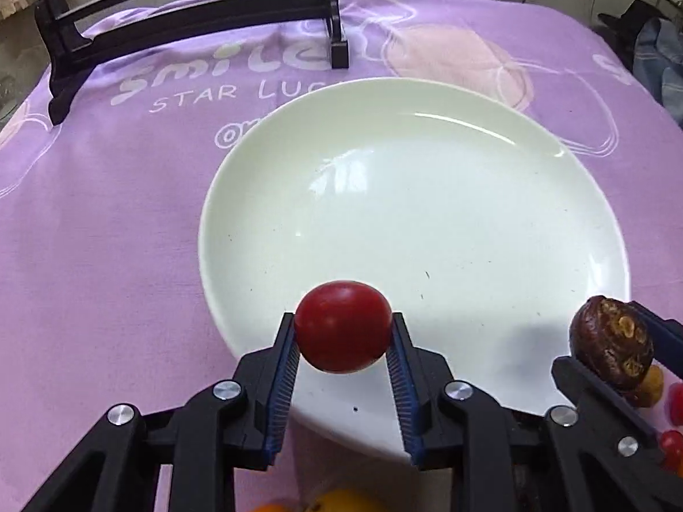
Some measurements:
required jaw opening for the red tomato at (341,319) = 30 millimeters.
